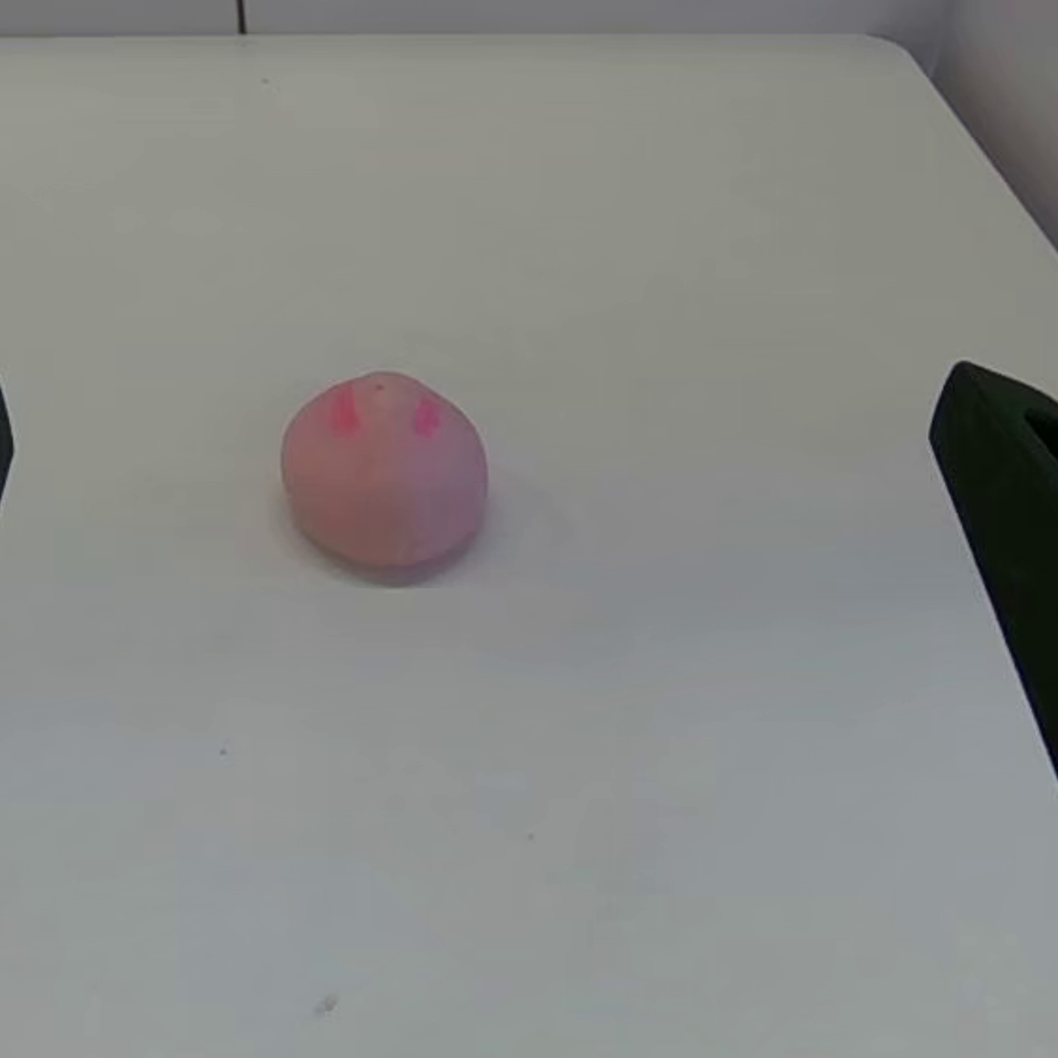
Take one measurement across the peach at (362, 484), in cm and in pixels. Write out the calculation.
Real span ≈ 5.9 cm
Endpoints: (289, 503), (485, 453)
Span in the image = √((485 − 289)² + (503 − 453)²) = 202 px
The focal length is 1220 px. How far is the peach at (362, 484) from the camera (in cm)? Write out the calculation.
Distance = focal length × real span ÷ span in the image = 1220 × 5.9 ÷ 202 = 35.6 cm
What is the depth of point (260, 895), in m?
0.286
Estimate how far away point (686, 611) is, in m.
0.350
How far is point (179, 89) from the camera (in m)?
0.634
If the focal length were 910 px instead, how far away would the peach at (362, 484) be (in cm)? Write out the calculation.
Distance = focal length × real span ÷ span in the image = 910 × 5.9 ÷ 202 = 26.6 cm
